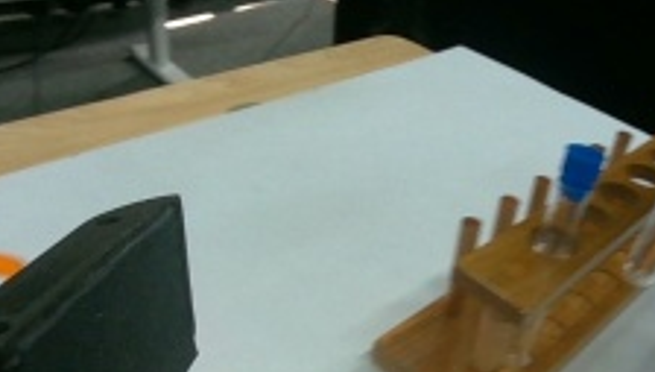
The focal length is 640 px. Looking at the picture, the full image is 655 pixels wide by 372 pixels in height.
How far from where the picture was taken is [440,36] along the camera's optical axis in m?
1.430

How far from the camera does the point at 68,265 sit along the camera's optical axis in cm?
7.4

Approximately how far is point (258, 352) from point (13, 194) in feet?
0.621

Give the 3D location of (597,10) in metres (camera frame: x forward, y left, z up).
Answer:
(1.054, -0.469, 0.306)

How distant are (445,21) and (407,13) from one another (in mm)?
126

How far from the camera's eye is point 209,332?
0.319 meters

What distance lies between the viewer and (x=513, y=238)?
0.257 meters

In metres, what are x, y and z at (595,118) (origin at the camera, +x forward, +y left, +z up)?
(0.549, -0.242, 0.061)

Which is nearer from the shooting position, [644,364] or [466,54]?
[644,364]

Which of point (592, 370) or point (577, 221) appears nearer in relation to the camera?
point (577, 221)

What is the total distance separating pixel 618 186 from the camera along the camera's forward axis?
29.8 cm

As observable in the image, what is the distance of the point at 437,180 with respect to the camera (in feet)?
1.470

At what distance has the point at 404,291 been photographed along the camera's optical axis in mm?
351

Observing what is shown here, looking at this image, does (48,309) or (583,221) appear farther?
(583,221)

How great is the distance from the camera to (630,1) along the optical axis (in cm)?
99.5

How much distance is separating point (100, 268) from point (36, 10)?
233.9 cm

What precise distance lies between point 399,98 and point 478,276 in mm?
334

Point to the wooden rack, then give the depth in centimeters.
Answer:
(530, 303), 22.6 centimeters
